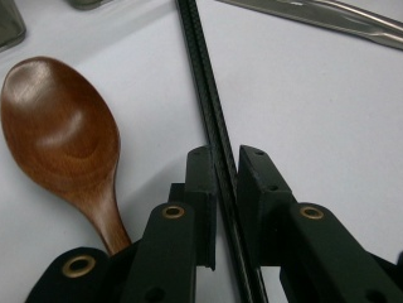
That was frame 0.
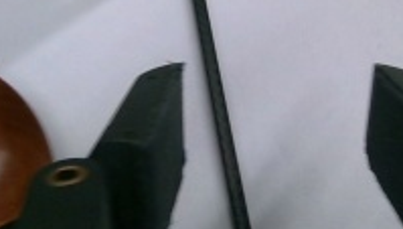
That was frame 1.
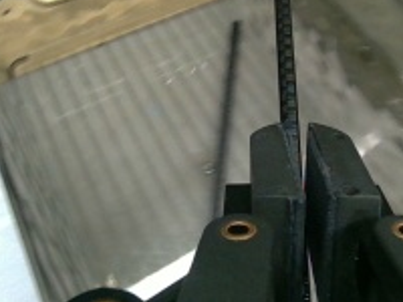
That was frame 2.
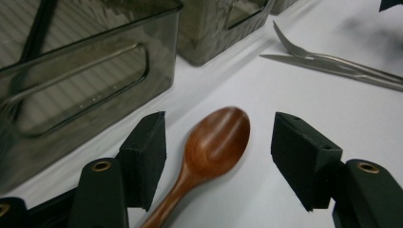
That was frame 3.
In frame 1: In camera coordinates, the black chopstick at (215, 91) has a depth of 16.2 cm.
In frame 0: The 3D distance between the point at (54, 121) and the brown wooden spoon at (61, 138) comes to 0.8 cm.
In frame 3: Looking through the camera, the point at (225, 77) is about 22.1 cm away.
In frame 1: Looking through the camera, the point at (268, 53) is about 17.5 cm away.
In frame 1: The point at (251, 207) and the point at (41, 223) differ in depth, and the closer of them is the point at (41, 223).
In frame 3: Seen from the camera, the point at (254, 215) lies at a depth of 14.5 cm.
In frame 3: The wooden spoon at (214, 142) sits 16.2 cm from the camera.
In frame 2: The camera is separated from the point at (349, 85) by 24.5 cm.
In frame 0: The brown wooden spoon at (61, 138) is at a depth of 11.3 cm.
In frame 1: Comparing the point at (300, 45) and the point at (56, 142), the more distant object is the point at (300, 45).
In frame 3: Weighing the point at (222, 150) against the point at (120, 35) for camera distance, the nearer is the point at (120, 35).
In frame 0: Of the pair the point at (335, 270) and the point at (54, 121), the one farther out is the point at (54, 121).
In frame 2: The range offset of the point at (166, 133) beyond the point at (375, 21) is 4.5 cm.
